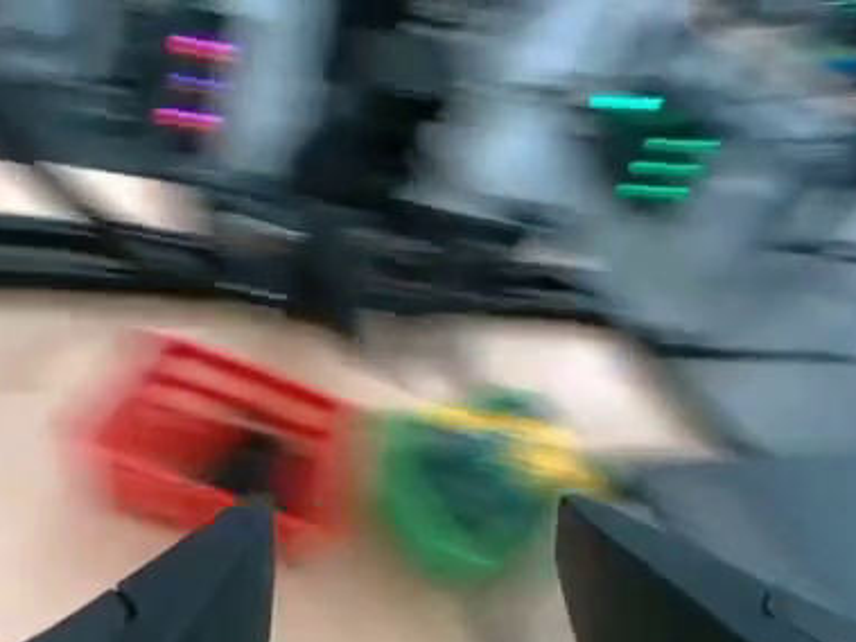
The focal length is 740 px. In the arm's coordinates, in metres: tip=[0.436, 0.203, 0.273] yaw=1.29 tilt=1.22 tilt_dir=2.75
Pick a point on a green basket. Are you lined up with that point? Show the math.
Green basket: pixel (473, 489)
Going straight down, the gripper lands: below the image
Gap right in the image ≈ 0.132 m
Gap up in the image ≈ 0.236 m
Image right, in the arm's axes = (cos(yaw), sin(yaw)) = (cos(1.29), sin(1.29)) = (0.277, 0.961)
Image up, in the arm's axes = (-sin(yaw), cos(yaw)) = (-0.961, 0.277)
Move = gap right × image right + gap up × image up = 0.132 × (0.277, 0.961) + 0.236 × (-0.961, 0.277) = (-0.190, 0.192) m
New position = tip + move = (0.436, 0.203) + (-0.190, 0.192) = (0.246, 0.395) m
Length of the move = √((-0.190)² + 0.192²) = 0.270 m
Lined up (within 0.02 m)? 0.270 ≥ 0.02, so no
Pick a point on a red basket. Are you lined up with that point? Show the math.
Red basket: pixel (211, 441)
Going straight down, the gripper lands: below the image
Gap right in the image ≈ -0.028 m
Gap up in the image ≈ 0.282 m
Image right, in the arm's axes = (cos(yaw), sin(yaw)) = (cos(1.29), sin(1.29)) = (0.277, 0.961)
Image up, in the arm's axes = (-sin(yaw), cos(yaw)) = (-0.961, 0.277)
Move = gap right × image right + gap up × image up = -0.028 × (0.277, 0.961) + 0.282 × (-0.961, 0.277) = (-0.279, 0.051) m
New position = tip + move = (0.436, 0.203) + (-0.279, 0.051) = (0.157, 0.254) m
Length of the move = √((-0.279)² + 0.051²) = 0.284 m
Lined up (within 0.02 m)? 0.284 ≥ 0.02, so no
